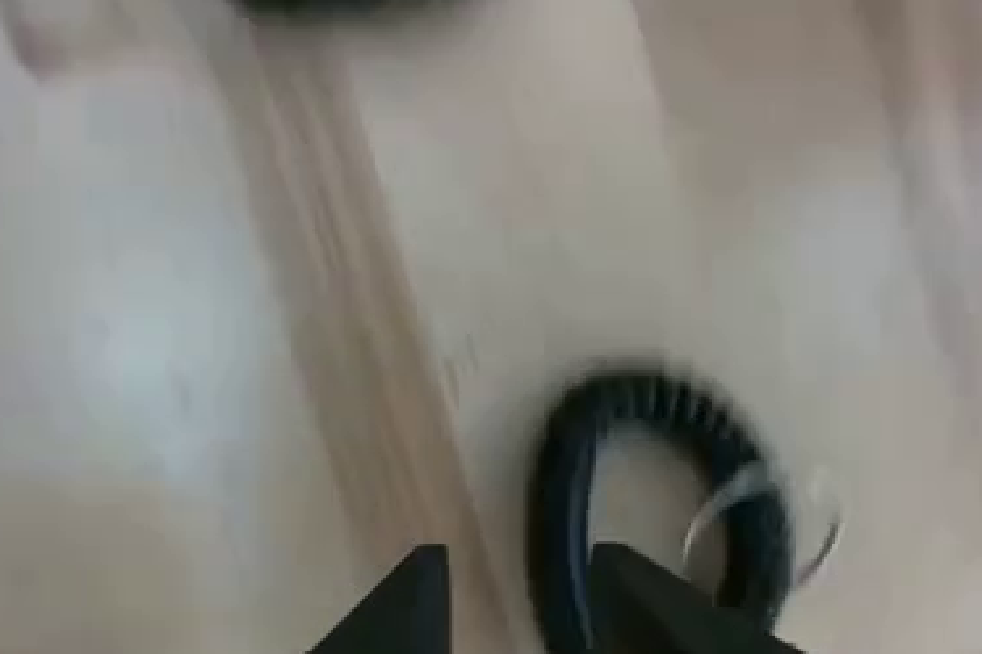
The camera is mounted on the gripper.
Operator: Robot self-check: advance 1 centimeter in gripper direction; still short of the black keychain located at (631, 505)? Format: JSON
Robot: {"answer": true}
Operator: Alignment to the black keychain located at (631, 505), two components please: lateral and vertical. Give it in centimetres. Format: JSON Positive means right and up.
Robot: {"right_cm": 1.7, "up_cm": 0.1}
